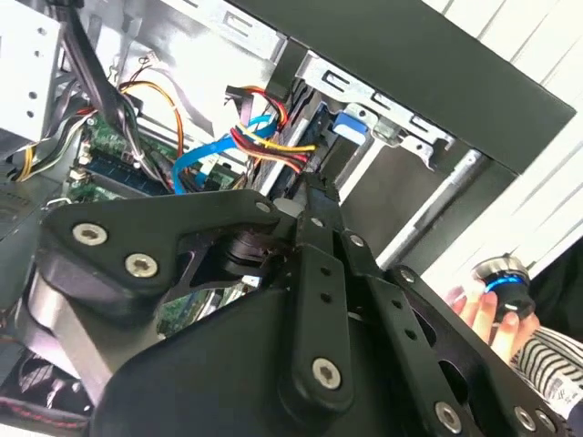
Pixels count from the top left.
depth of point <560, 54>
Looking through the camera, point <560, 54> is about 314 mm away.

Is it more than 60 mm from the camera to point <438, 44>? Return a boolean.
true

Estimate how far from the lens point <264, 381> is.
Seen from the camera, point <264, 381> lies at a depth of 64 mm.

So which is further, point <78, 210> or point <158, 82>?
Between point <158, 82> and point <78, 210>, the one that lies farther from the camera is point <158, 82>.

dist point <536, 77> to point <78, 210>?
From point <536, 77> to point <78, 210> it is 387 mm.

Of point <536, 77> and point <571, 282>, which sits deeper in the scene?
Of the two, point <536, 77> and point <571, 282>, the farther is point <571, 282>.

